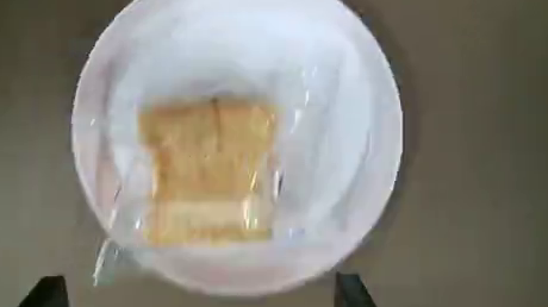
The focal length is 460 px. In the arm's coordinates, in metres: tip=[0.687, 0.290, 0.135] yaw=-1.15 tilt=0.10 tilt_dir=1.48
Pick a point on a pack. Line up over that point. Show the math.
Pack: pixel (204, 167)
Spot straight below the gripper: (234, 194)
Offset right in the image ≈ -0.018 m
Offset up in the image ≈ 0.017 m
Image right, in the arm's axes = (cos(yaw), sin(yaw)) = (cos(-1.15), sin(-1.15)) = (0.408, -0.913)
Image up, in the arm's axes = (-sin(yaw), cos(yaw)) = (0.913, 0.408)
Move = offset right × image right + offset up × image up = -0.018 × (0.408, -0.913) + 0.017 × (0.913, 0.408) = (0.008, 0.023) m
Target = tip + move = (0.687, 0.290) + (0.008, 0.023) = (0.695, 0.313) m
Length of the move = √(0.008² + 0.023²) = 0.024 m
Lined up to begin with (within 0.02 m)? 0.024 ≥ 0.02, so no
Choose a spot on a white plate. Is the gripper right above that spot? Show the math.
White plate: pixel (348, 67)
Spot straight below the gripper: (234, 194)
Offset right in the image ≈ 0.066 m
Offset up in the image ≈ 0.074 m
Image right, in the arm's axes = (cos(yaw), sin(yaw)) = (cos(-1.15), sin(-1.15)) = (0.408, -0.913)
Image up, in the arm's axes = (-sin(yaw), cos(yaw)) = (0.913, 0.408)
Move = offset right × image right + offset up × image up = 0.066 × (0.408, -0.913) + 0.074 × (0.913, 0.408) = (0.094, -0.030) m
Target = tip + move = (0.687, 0.290) + (0.094, -0.030) = (0.781, 0.260) m
Length of the move = √(0.094² + (-0.030)²) = 0.099 m
Lined up (within 0.02 m)? 0.099 ≥ 0.02, so no
